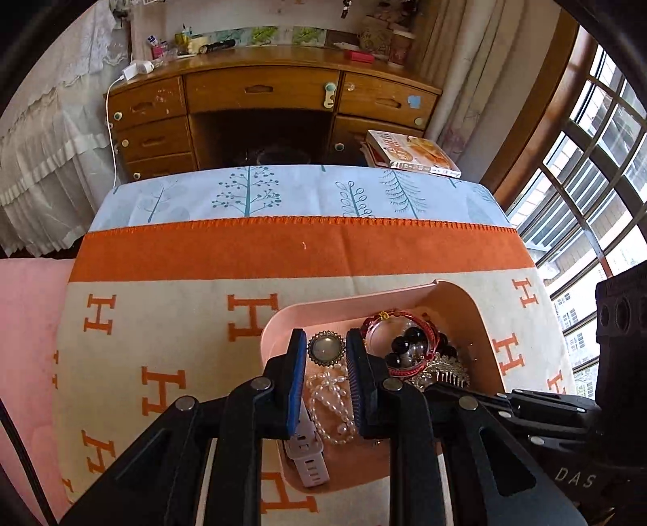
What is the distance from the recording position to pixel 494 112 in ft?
1.78

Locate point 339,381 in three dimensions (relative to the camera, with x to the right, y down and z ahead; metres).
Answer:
(0.014, 0.085, 0.186)

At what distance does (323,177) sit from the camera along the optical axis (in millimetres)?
321

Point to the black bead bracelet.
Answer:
(404,344)

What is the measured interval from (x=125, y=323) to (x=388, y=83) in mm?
869

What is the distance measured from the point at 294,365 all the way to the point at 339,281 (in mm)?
151

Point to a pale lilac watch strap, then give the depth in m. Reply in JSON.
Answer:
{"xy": [307, 453], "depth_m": 0.111}

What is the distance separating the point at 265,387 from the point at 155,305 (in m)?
0.18

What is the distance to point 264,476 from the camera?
140 millimetres

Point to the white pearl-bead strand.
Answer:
[329, 404]

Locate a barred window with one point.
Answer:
[598, 162]

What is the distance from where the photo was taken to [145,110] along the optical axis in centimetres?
54.9

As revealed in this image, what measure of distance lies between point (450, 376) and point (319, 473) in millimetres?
132

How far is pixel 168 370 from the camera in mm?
171

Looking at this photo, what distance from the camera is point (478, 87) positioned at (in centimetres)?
52.6

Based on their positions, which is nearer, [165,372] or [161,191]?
[165,372]

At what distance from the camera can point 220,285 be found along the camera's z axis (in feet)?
0.72

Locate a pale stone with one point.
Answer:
[325,348]

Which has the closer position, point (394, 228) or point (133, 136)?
point (394, 228)

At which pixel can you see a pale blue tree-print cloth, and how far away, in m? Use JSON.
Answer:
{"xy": [299, 194], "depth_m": 0.296}

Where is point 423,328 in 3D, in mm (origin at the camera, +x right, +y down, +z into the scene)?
(87, 46, 196)

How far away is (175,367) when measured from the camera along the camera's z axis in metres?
0.17

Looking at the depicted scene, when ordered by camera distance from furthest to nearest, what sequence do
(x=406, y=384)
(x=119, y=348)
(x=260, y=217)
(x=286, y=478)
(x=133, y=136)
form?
(x=133, y=136), (x=260, y=217), (x=119, y=348), (x=286, y=478), (x=406, y=384)
